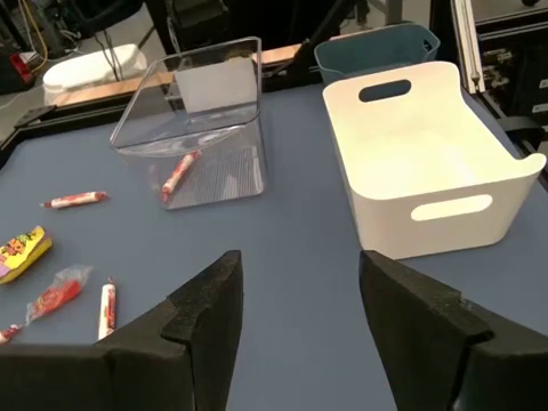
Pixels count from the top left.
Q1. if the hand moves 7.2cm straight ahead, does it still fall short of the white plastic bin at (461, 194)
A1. Yep

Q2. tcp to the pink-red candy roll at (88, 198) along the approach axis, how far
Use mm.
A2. 353mm

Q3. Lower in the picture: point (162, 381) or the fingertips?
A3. Point (162, 381)

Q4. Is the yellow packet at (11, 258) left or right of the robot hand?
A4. Left

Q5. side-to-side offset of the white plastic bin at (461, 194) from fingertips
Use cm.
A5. Right by 12.7cm

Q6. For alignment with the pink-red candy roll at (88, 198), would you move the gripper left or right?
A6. Left

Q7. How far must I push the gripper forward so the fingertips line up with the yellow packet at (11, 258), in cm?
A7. 26.3cm

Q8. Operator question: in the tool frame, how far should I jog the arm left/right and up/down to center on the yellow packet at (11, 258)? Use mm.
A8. Left by 293mm / down by 133mm

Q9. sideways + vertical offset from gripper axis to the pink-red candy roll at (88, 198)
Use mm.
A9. Left by 242mm / down by 93mm

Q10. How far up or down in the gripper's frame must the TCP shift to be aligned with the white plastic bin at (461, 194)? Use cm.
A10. Down by 2.4cm

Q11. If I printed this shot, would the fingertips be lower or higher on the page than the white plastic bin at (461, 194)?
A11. Lower

